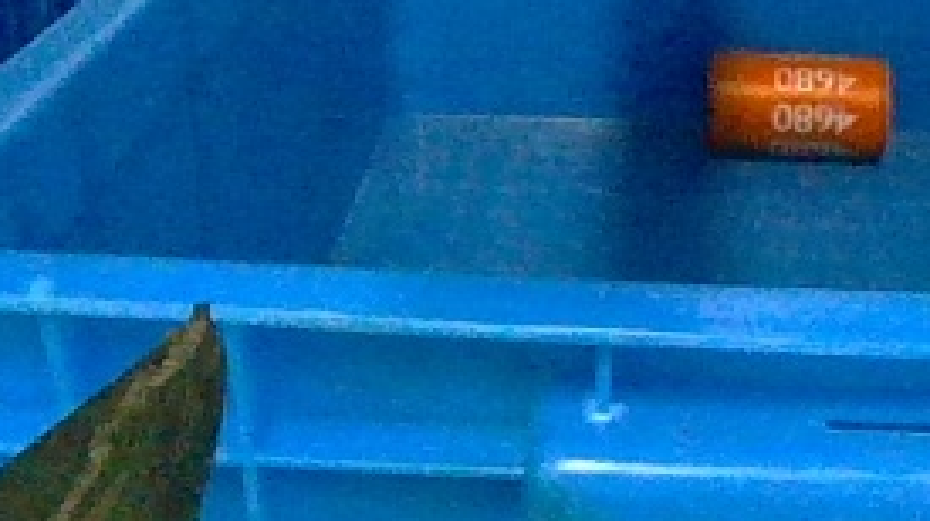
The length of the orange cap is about 8 centimetres.
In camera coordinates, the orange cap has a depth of 58 centimetres.
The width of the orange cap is 5 centimetres.
